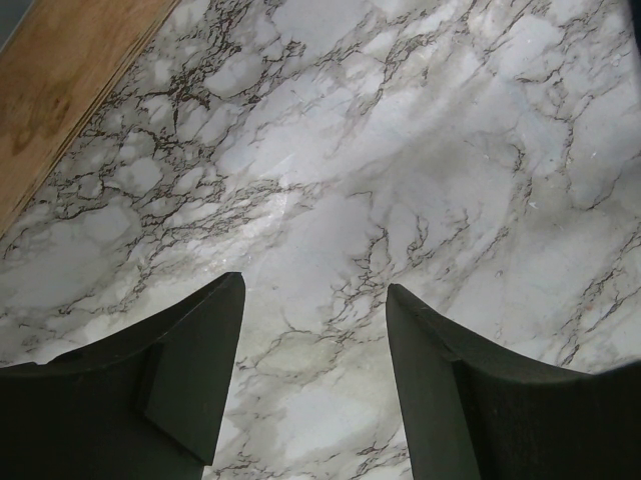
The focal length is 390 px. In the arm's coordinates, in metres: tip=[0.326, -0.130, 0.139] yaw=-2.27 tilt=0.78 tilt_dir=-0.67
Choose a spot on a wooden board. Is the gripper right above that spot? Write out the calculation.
Wooden board: pixel (67, 54)
Going straight down, the gripper lands at: (319, 254)
Gap right in the image ≈ -0.157 m
Gap up in the image ≈ 0.131 m
Image right, in the arm's axes = (cos(yaw), sin(yaw)) = (cos(-2.27), sin(-2.27)) = (-0.644, -0.765)
Image up, in the arm's axes = (-sin(yaw), cos(yaw)) = (0.765, -0.644)
Move = gap right × image right + gap up × image up = -0.157 × (-0.644, -0.765) + 0.131 × (0.765, -0.644) = (0.201, 0.036) m
Goal = tip + move = (0.326, -0.130) + (0.201, 0.036) = (0.527, -0.094) m
Length of the move = √(0.201² + 0.036²) = 0.204 m
Lined up (within 0.02 m)? 0.204 ≥ 0.02, so no
